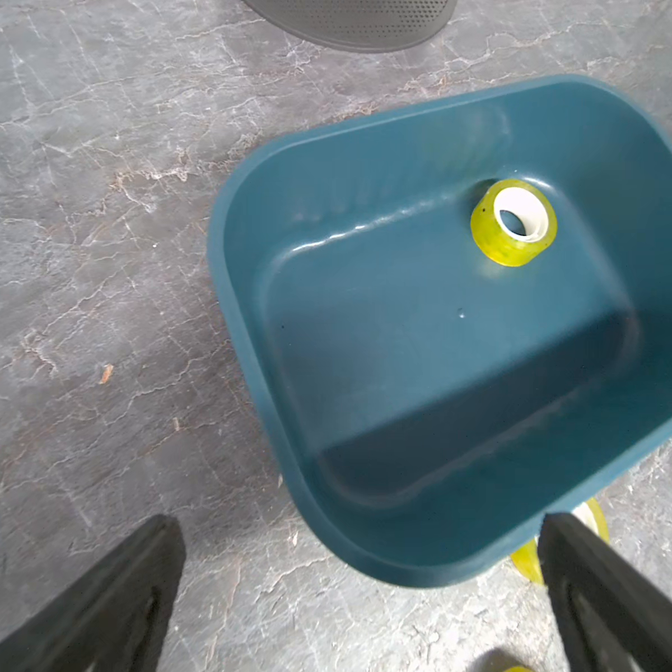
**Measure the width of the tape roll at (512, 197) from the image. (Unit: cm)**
About 5 cm

